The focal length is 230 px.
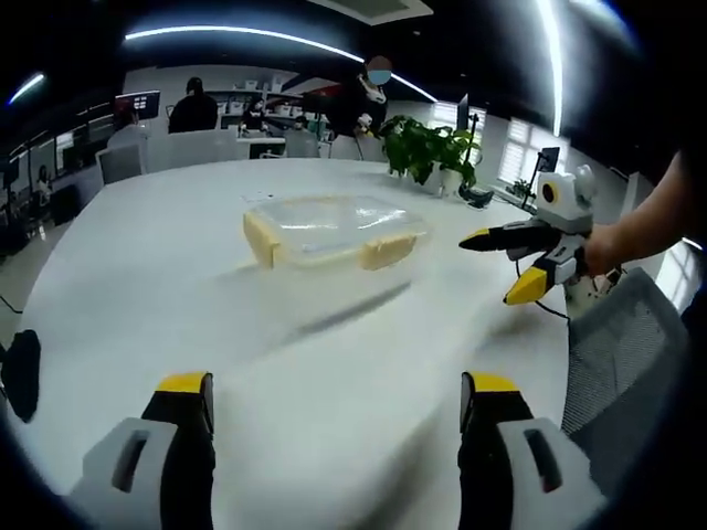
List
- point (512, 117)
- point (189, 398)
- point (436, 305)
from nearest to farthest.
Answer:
1. point (189, 398)
2. point (436, 305)
3. point (512, 117)

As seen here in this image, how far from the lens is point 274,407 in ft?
0.394

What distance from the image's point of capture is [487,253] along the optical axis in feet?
1.321

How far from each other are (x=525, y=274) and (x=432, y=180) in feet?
2.237

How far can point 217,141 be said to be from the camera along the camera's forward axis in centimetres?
83.1

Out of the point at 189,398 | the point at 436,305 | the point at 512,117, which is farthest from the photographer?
the point at 512,117

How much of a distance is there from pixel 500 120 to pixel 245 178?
6.240 meters

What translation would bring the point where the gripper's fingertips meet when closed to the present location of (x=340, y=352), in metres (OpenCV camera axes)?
(-0.004, 0.014, 0.044)

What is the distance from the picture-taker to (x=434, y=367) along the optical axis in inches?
6.52

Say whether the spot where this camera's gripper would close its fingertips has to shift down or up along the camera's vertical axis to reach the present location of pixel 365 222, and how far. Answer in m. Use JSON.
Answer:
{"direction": "up", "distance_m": 0.089}

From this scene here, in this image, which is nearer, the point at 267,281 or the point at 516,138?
the point at 267,281

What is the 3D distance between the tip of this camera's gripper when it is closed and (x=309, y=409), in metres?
0.044

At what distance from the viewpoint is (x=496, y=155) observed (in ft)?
14.212

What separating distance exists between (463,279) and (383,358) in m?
0.187

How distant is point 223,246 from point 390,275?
0.210 metres

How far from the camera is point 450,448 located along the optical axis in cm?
10.5

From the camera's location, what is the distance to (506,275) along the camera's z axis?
13.17 inches

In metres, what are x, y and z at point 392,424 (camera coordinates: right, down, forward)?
(0.028, 0.100, 0.122)

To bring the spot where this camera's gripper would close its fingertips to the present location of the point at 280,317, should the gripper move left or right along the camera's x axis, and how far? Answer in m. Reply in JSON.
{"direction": "left", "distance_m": 0.055}

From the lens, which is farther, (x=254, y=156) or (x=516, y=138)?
(x=516, y=138)

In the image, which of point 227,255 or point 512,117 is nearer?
point 227,255

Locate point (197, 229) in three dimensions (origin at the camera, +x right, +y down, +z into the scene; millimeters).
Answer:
(-227, -56, 294)

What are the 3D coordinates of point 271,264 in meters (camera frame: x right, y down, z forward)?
(-0.052, -0.001, 0.152)

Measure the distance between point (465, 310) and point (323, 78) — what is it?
21.019ft

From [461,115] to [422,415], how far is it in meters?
2.616

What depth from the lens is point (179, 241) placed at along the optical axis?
0.258 metres

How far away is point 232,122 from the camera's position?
4249 millimetres
